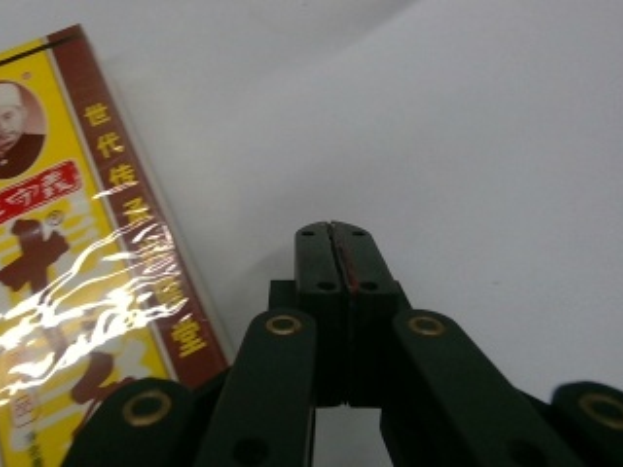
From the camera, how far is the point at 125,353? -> Roughly 8.6 centimetres from the viewpoint.
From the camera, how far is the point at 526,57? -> Roughly 15.2 centimetres from the viewpoint.
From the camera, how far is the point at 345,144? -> Roughly 13.7 centimetres from the viewpoint.
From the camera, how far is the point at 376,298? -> Roughly 7.4 centimetres from the viewpoint.
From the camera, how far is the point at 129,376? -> Roughly 8.4 centimetres from the viewpoint.
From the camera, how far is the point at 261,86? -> Roughly 14.5 centimetres from the viewpoint.
